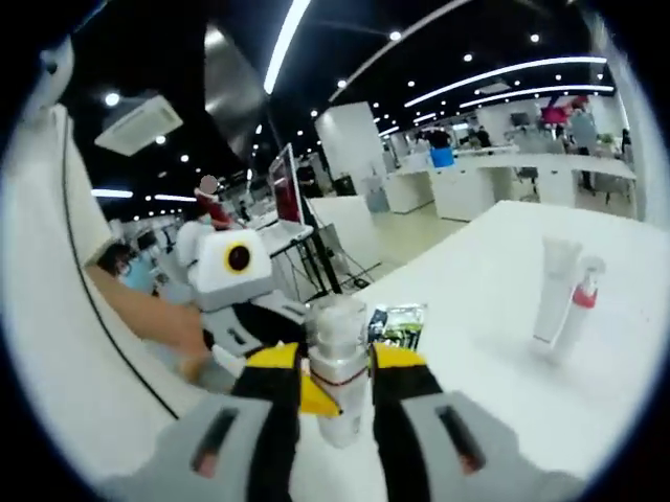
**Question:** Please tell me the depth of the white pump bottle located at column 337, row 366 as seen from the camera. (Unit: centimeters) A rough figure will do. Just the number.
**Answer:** 9

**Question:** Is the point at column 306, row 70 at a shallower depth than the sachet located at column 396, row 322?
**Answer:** nope

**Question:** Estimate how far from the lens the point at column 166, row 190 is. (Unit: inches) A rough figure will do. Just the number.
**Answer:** 151

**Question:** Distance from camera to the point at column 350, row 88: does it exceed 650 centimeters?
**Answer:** nope

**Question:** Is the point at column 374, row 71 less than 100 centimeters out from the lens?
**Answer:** nope

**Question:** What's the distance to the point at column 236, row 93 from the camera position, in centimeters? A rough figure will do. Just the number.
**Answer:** 44

